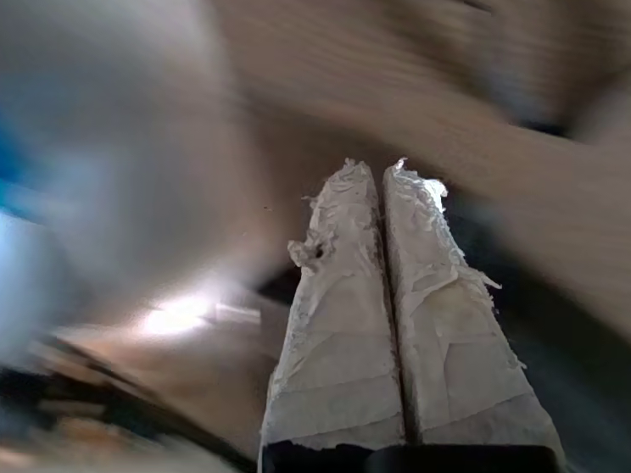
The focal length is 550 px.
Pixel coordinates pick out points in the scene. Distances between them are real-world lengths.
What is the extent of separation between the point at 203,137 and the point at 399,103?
459 mm

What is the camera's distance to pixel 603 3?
0.419 meters

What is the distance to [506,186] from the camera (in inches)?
22.66

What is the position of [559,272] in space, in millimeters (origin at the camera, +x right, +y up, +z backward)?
(264, -39, -583)

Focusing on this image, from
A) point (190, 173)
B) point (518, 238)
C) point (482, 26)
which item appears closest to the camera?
point (482, 26)

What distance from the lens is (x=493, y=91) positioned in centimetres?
52.9

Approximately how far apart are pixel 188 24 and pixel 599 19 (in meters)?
0.609

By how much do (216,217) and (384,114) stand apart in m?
0.534

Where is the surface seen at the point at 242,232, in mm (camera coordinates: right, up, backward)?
(-140, 7, -1049)

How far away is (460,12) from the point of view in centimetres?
50.9

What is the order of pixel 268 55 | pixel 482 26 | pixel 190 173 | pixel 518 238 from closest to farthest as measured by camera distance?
pixel 482 26 < pixel 518 238 < pixel 268 55 < pixel 190 173

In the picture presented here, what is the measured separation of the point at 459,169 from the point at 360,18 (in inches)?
7.97

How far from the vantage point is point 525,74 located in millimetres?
495

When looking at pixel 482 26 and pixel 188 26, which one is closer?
pixel 482 26

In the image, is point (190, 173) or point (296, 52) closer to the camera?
point (296, 52)

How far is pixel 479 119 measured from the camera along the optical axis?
0.556 metres

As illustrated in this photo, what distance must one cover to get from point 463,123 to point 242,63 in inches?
14.54

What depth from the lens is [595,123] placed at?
0.472m

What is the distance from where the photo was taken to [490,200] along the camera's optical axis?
60.0cm

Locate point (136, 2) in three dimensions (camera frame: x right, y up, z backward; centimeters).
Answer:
(-29.8, 39.2, -90.6)

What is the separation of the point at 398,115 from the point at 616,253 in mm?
275

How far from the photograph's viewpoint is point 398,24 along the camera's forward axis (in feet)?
1.861

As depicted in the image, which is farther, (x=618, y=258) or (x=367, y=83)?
(x=367, y=83)
